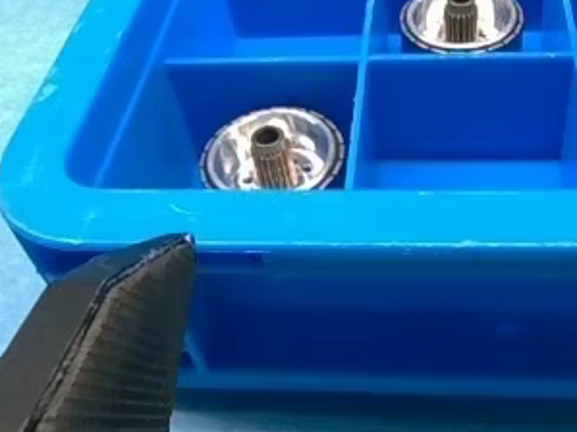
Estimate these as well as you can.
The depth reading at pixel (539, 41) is 22.5 centimetres.
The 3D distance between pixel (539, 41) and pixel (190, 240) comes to 16.0 centimetres.
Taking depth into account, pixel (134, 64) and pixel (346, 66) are 4.9 centimetres apart.
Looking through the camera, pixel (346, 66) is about 18.0 centimetres away.
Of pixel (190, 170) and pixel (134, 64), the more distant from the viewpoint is pixel (190, 170).
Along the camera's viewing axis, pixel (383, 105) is 18.9 centimetres out.
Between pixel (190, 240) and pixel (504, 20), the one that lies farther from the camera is pixel (504, 20).
